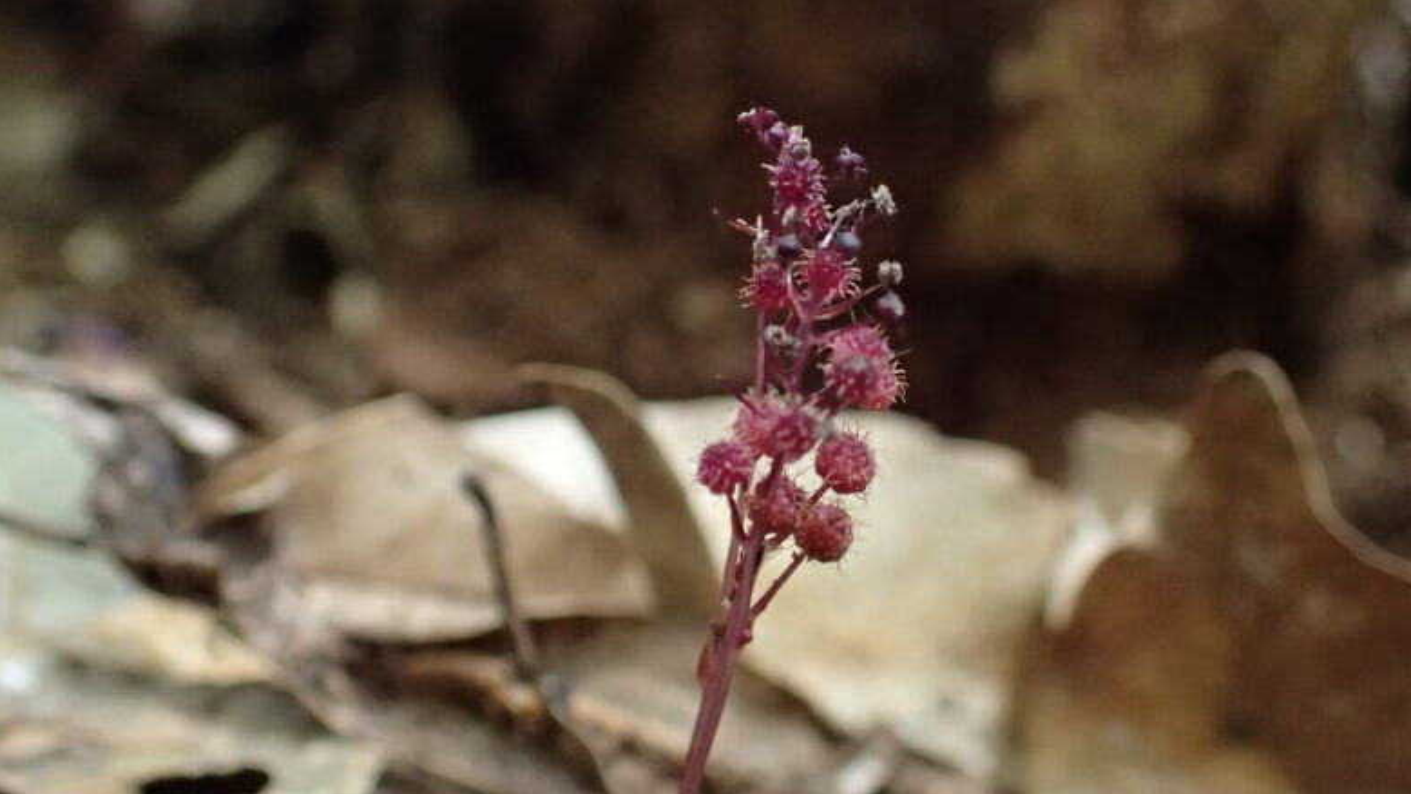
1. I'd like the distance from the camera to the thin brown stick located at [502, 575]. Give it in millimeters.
115 millimeters.
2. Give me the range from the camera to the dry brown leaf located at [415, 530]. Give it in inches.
5.1 inches.
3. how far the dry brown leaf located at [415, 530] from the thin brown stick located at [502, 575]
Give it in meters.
0.016 meters.
